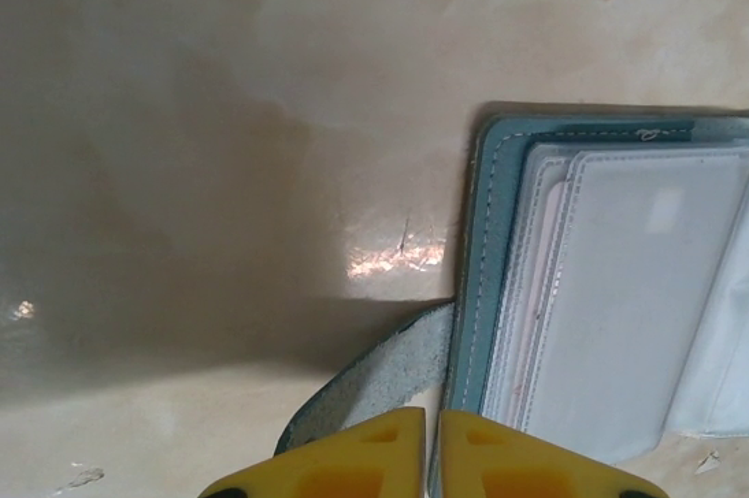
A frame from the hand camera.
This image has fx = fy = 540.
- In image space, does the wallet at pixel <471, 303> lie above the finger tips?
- Yes.
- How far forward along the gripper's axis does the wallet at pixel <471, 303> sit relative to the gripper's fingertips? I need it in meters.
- 0.029 m from the fingertips.
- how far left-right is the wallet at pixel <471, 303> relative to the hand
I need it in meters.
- Around 0.008 m right.
